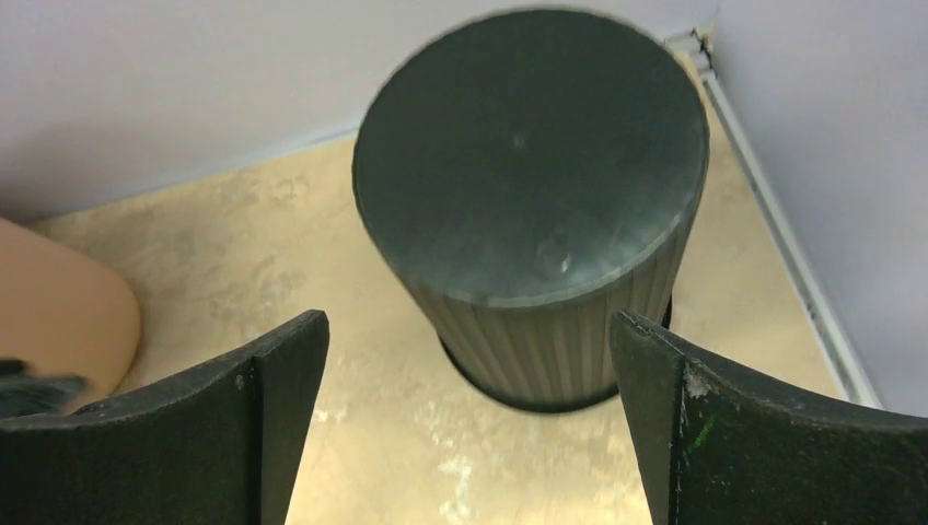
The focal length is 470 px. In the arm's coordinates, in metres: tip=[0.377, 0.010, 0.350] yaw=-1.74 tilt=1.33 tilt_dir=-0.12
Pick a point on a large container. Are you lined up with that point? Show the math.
Large container: pixel (533, 144)
Going straight down, the gripper lands at: (548, 427)
Gap right in the image ≈ 0.021 m (as if seen from straight overhead; perspective puts the point's pixel left of the landing spot)
Gap up in the image ≈ 0.109 m
Image right, in the arm's axes = (cos(yaw), sin(yaw)) = (cos(-1.74), sin(-1.74)) = (-0.168, -0.986)
Image up, in the arm's axes = (-sin(yaw), cos(yaw)) = (0.986, -0.168)
Move = gap right · image right + gap up · image up = 0.021 · (-0.168, -0.986) + 0.109 · (0.986, -0.168) = (0.104, -0.039) m
Target = tip + move = (0.377, 0.010) + (0.104, -0.039) = (0.481, -0.029) m
Length of the move = √(0.104² + (-0.039)²) = 0.111 m
Lined up (within 0.02 m)? 0.111 ≥ 0.02, so no
